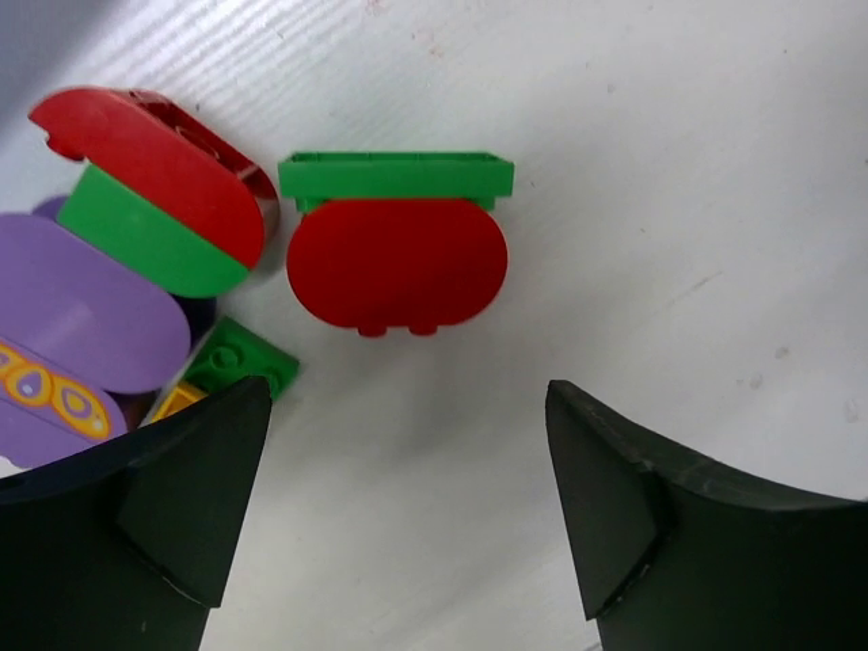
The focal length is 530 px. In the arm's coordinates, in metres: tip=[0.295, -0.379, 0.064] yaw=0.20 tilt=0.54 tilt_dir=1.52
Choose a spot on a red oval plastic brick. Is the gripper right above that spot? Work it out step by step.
Red oval plastic brick: at (396, 262)
Going straight down, the gripper lands at: (390, 331)
Error right in the image ≈ -0.001 m
Error up in the image ≈ 0.033 m
Image right, in the arm's axes = (cos(yaw), sin(yaw)) = (cos(0.20), sin(0.20)) = (0.980, 0.199)
Image up, in the arm's axes = (-sin(yaw), cos(yaw)) = (-0.199, 0.980)
Move = error right · image right + error up · image up = -0.001 · (0.980, 0.199) + 0.033 · (-0.199, 0.980) = (-0.008, 0.032) m
Goal = tip + move = (0.295, -0.379) + (-0.008, 0.032) = (0.287, -0.347) m
Length of the move = √((-0.008)² + 0.032²) = 0.033 m
Lined up (within 0.02 m)? 0.033 ≥ 0.02, so no
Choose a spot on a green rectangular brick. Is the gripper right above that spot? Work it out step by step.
Green rectangular brick: at (396, 176)
Going straight down, the gripper lands at: (390, 331)
Error right in the image ≈ 0.000 m
Error up in the image ≈ 0.056 m
Image right, in the arm's axes = (cos(yaw), sin(yaw)) = (cos(0.20), sin(0.20)) = (0.980, 0.199)
Image up, in the arm's axes = (-sin(yaw), cos(yaw)) = (-0.199, 0.980)
Move = error right · image right + error up · image up = 0.000 · (0.980, 0.199) + 0.056 · (-0.199, 0.980) = (-0.011, 0.055) m
Goal = tip + move = (0.295, -0.379) + (-0.011, 0.055) = (0.284, -0.324) m
Length of the move = √((-0.011)² + 0.055²) = 0.056 m
Lined up (within 0.02 m)? 0.056 ≥ 0.02, so no
